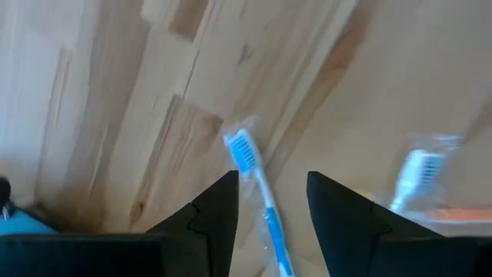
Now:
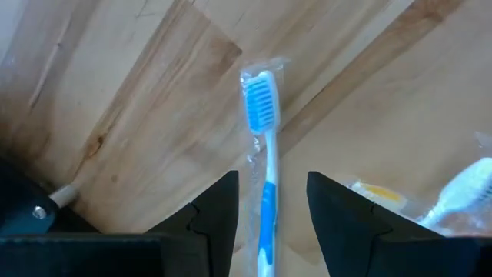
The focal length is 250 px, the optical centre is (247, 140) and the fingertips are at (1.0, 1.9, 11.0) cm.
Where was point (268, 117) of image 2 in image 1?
[252, 160]
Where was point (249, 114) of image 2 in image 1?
[237, 161]
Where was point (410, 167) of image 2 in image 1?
[368, 170]
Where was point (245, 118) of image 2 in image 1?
[236, 165]
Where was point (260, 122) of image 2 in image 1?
[247, 165]
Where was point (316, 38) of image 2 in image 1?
[269, 99]
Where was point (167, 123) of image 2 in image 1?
[184, 183]
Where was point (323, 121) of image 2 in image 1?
[293, 153]
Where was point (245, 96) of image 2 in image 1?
[232, 150]
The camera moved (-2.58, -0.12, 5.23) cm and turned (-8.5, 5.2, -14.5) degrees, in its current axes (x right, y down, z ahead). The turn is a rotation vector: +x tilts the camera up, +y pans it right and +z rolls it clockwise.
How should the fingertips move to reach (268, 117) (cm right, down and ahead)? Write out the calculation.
Same point in image 1: (252, 160)
Lens distortion: small
Corrected for the turn = (252, 160) rotated by (8.5, -5.2, 14.5) degrees = (229, 121)
Shift in x = 229 - 268 = -39 px
Pixels from centre = 229 - 247 = -18 px
Depth = (focal length * move right - pixels from centre * move ahead) / shift = (250 * (-2.58) - (-18) * 5.23) / (-39) = (-645 - (-94.14)) / (-39) = -550.86 / (-39) = 14.1 cm
Right of the camera = (x - centre x) * depth / focal length = (268 - 247) * 14.1 / 250 = 1.2 cm
Down from the camera = (y - centre y) * depth / focal length = (117 - 140) * 14.1 / 250 = -1.3 cm
Offset = (right, down, depth) - fingertips = (1.2, -1.3, 14.1) - (1.0, 1.9, 11.0) = (0.2, -3.2, 3.1) cm
Is that point where the fingertips would close? no
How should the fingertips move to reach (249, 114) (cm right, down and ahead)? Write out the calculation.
Same point in image 1: (237, 161)
Lens distortion: small
Corrected for the turn = (237, 161) rotated by (8.5, -5.2, 14.5) degrees = (214, 118)
Shift in x = 214 - 249 = -35 px
Pixels from centre = 214 - 247 = -33 px
Depth = (focal length * move right - pixels from centre * move ahead) / shift = (250 * (-2.58) - (-33) * 5.23) / (-35) = (-645 - (-172.59)) / (-35) = -472.41 / (-35) = 13.5 cm
Right of the camera = (x - centre x) * depth / focal length = (249 - 247) * 13.5 / 250 = 0.1 cm
Down from the camera = (y - centre y) * depth / focal length = (114 - 140) * 13.5 / 250 = -1.4 cm
Offset = (right, down, depth) - fingertips = (0.1, -1.4, 13.5) - (1.0, 1.9, 11.0) = (-0.9, -3.3, 2.5) cm
Is that point where the fingertips would close? no
